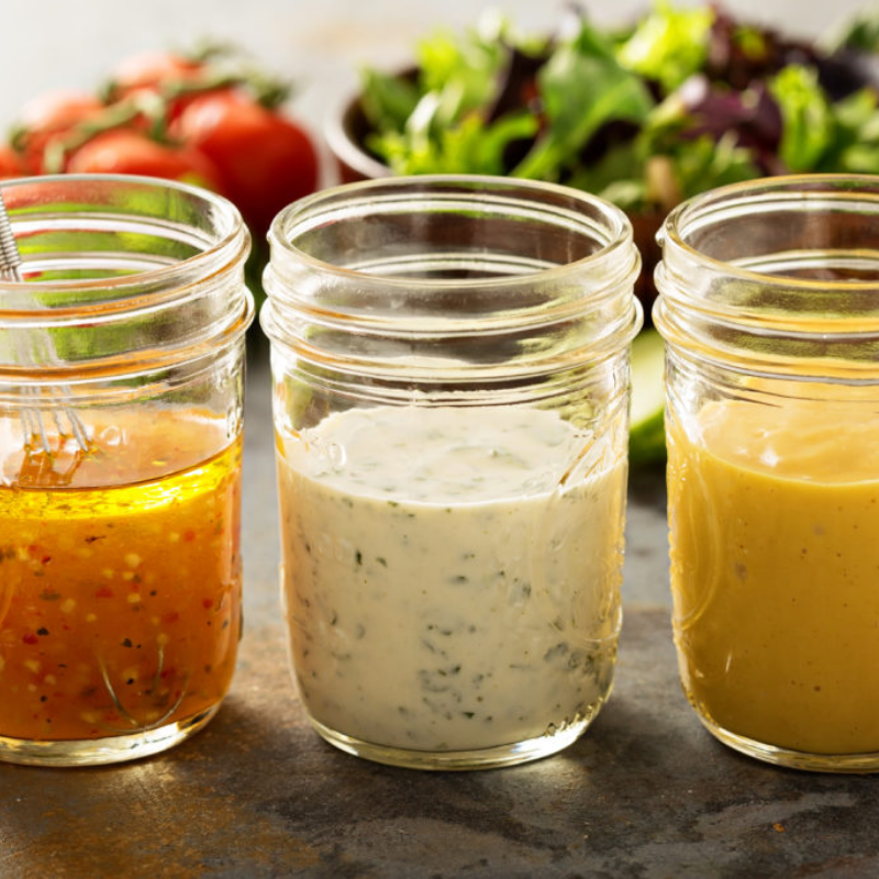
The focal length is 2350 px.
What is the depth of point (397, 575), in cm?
42.9
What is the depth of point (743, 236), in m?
0.462
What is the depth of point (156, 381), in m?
0.433
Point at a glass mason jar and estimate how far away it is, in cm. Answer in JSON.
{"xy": [451, 463], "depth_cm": 42.9}
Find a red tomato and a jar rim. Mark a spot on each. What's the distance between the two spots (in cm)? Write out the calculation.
Red tomato: at (143, 159), depth ≈ 66.7 cm
Jar rim: at (463, 187), depth ≈ 46.5 cm
Gap across the image ≈ 9.3 cm
Depth gap = 66.7 − 46.5 = 20.2 cm
Total distance = √(gap across the image² + depth gap²) = √(9.3² + 20.2²) = 22.2 cm
